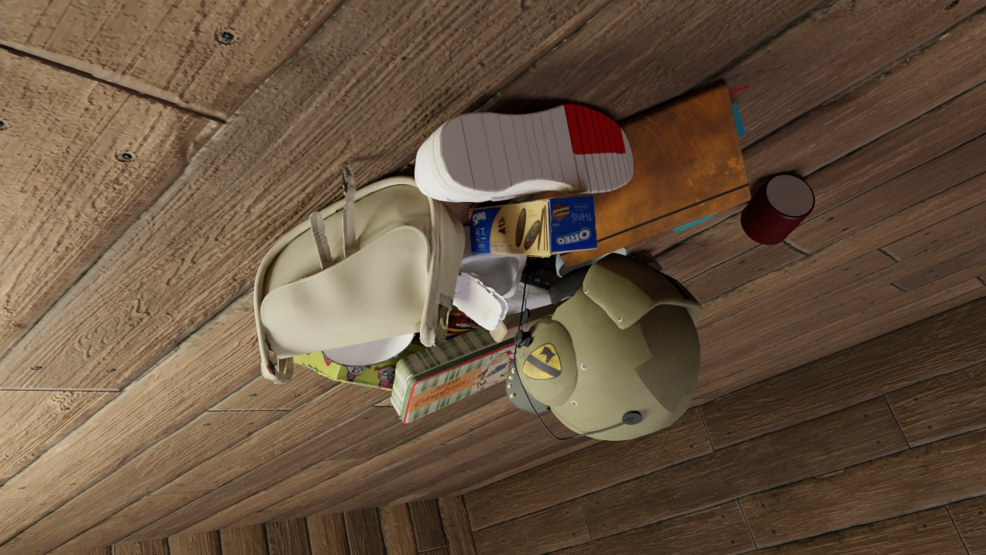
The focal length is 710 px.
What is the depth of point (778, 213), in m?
0.984
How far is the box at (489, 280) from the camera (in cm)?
89.9
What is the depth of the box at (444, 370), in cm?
103.8
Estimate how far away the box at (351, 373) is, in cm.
103.8
